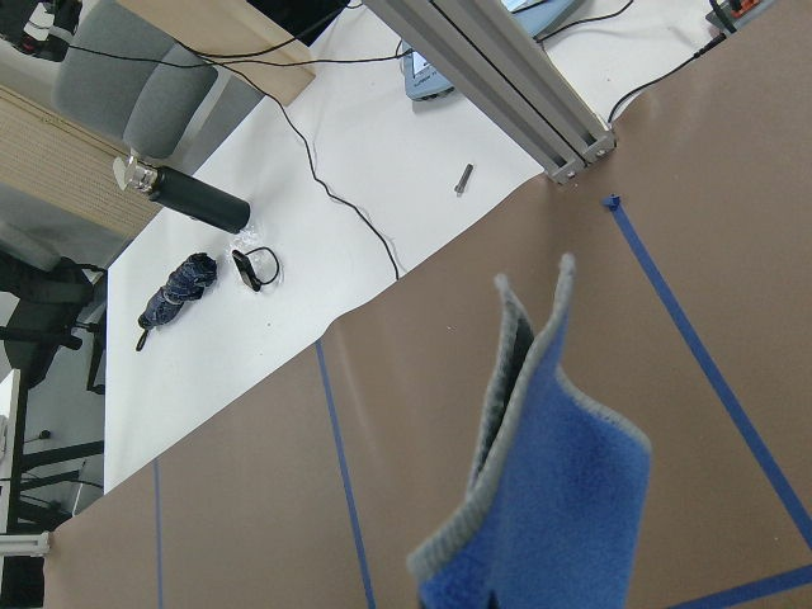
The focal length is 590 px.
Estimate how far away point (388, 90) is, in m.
0.971
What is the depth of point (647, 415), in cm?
47.6
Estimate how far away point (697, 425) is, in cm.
45.1
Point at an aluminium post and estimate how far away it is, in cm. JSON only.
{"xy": [506, 76], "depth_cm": 45.6}
